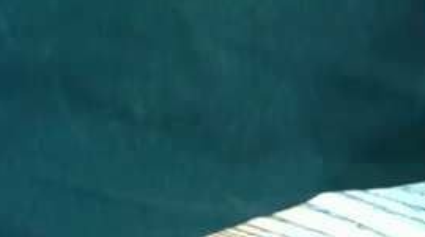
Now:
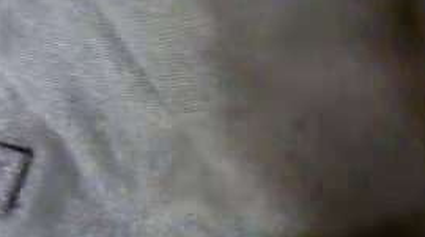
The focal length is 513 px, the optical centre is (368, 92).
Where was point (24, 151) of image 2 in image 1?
out of view
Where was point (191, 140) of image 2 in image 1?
out of view
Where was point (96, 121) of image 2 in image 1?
out of view
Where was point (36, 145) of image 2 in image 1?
out of view
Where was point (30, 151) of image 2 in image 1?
out of view
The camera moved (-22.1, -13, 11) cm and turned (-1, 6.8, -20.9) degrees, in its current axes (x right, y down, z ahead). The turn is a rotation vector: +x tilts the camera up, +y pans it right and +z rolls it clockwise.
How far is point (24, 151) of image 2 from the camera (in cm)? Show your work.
In image 1: out of view, so can't triangulate
Depth ≈ 12.8 cm
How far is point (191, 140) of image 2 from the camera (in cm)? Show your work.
In image 1: out of view, so can't triangulate
Depth ≈ 11.7 cm
